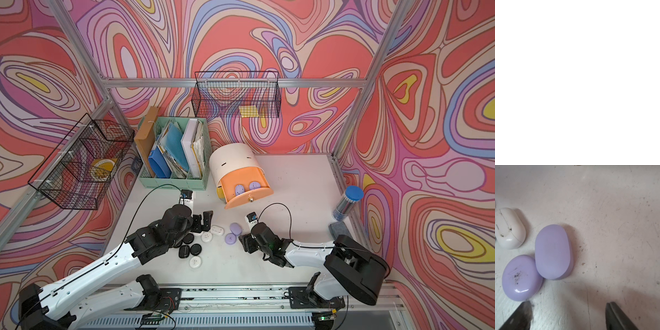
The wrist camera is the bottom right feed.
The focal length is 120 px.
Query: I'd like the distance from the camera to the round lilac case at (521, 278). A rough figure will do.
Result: 13 centimetres.
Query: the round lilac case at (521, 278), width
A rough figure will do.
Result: 4 centimetres.
